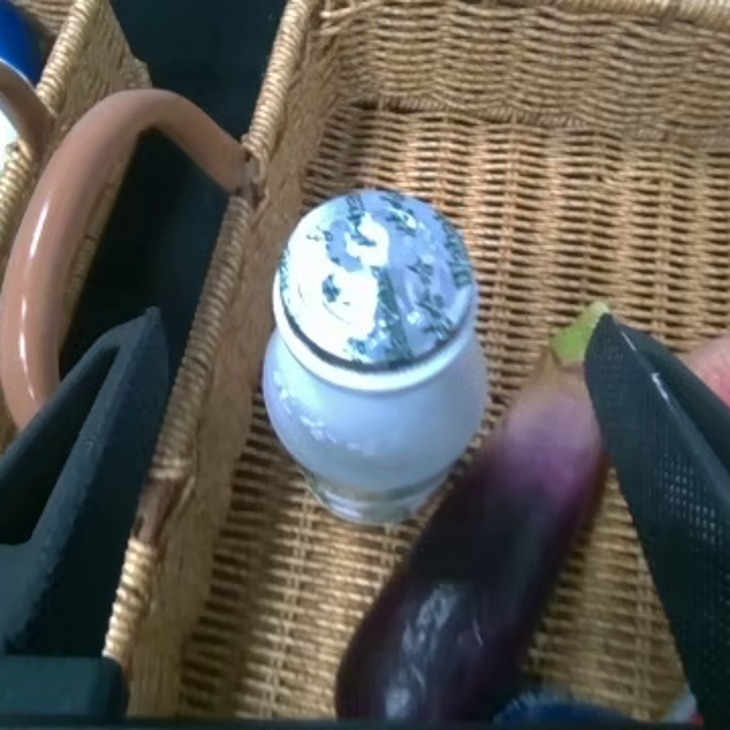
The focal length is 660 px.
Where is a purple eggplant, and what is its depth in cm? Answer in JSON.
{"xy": [493, 548], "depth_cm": 18.5}
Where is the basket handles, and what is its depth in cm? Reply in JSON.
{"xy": [41, 264], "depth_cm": 13.9}
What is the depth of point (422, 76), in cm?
27.7
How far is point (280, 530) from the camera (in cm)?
23.7
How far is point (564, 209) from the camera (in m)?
0.274
